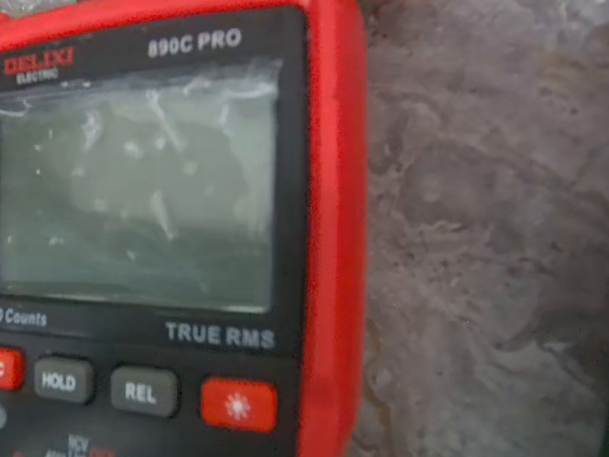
- Need to know the nearer one: the surface at column 410, row 400 or the surface at column 227, row 451.
A. the surface at column 227, row 451
B. the surface at column 410, row 400
- A
- Need to know the nearer one: the surface at column 464, row 11 or the surface at column 339, row 178.
A. the surface at column 339, row 178
B. the surface at column 464, row 11
- A
- Need to know the nearer one: the surface at column 67, row 46 or the surface at column 500, row 330.
A. the surface at column 67, row 46
B. the surface at column 500, row 330
- A
- How far does the camera sit from the surface at column 450, row 259?
A. 8.8 cm
B. 13.6 cm
C. 5.7 cm
- B
- What's the straight distance from the surface at column 450, row 259 over to the surface at column 410, row 400?
A. 3.1 cm
B. 1.8 cm
C. 5.4 cm
- A
